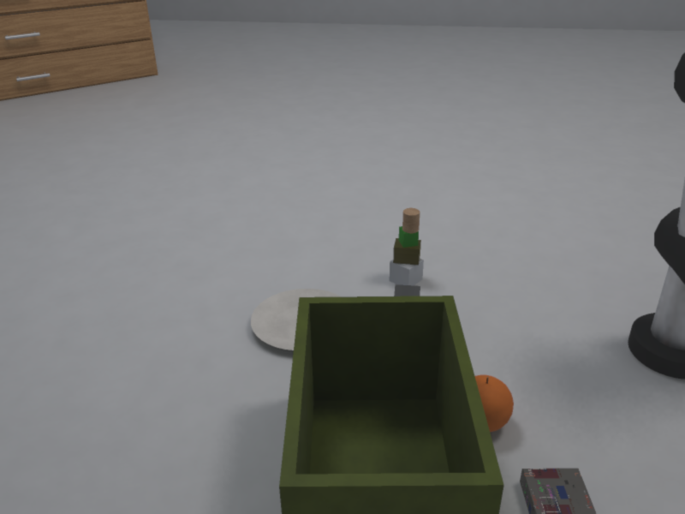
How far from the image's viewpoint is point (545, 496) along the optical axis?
0.725m

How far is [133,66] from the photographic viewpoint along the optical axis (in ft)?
7.824

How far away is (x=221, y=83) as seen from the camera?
234.7 cm

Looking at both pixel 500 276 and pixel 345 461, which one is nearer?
pixel 345 461

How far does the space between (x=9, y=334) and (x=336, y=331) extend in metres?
0.578

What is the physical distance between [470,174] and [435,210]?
230mm

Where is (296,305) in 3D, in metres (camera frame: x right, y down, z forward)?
(-0.079, 0.084, 1.094)

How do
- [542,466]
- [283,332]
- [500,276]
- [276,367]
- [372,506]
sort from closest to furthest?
[372,506] → [542,466] → [276,367] → [283,332] → [500,276]

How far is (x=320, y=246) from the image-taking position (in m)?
1.282

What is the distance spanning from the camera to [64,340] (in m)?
1.025

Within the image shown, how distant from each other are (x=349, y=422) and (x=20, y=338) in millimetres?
570

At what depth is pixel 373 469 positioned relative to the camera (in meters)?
0.789

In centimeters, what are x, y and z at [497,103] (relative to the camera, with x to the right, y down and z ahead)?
(51.5, -50.9, 209.5)

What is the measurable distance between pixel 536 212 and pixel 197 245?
737 millimetres

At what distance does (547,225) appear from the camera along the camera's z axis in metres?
1.346

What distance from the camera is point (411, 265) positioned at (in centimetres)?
113.0

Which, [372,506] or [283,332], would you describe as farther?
[283,332]
